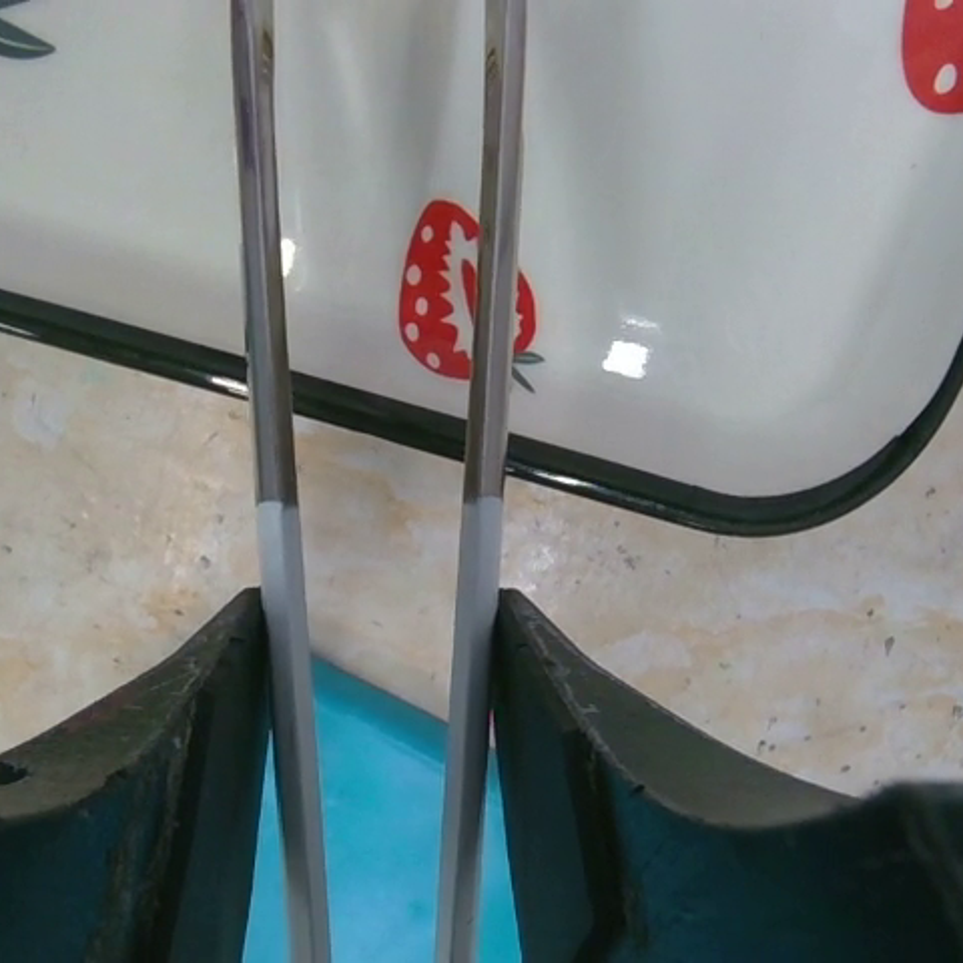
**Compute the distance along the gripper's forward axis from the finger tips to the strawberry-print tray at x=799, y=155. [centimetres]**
9.4cm

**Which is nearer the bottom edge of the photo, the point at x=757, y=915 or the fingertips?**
the point at x=757, y=915

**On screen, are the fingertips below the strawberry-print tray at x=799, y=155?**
yes

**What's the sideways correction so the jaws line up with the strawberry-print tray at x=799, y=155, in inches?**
right by 3.5in

